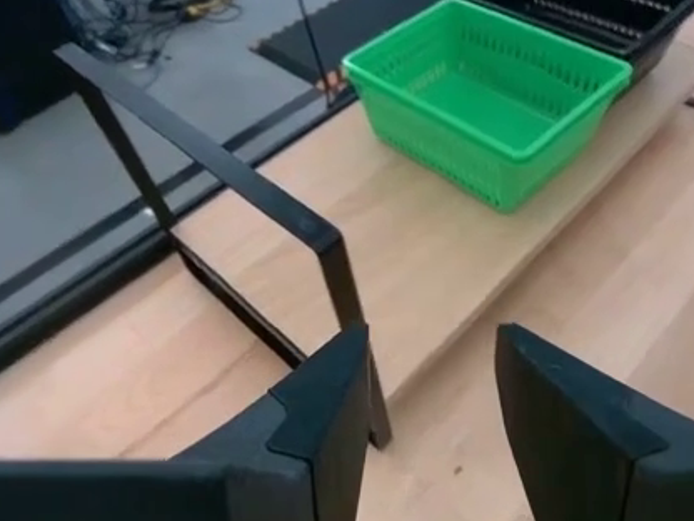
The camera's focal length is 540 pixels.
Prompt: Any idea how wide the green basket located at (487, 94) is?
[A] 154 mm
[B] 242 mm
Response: A

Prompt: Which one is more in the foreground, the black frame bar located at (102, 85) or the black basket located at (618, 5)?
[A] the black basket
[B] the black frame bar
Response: B

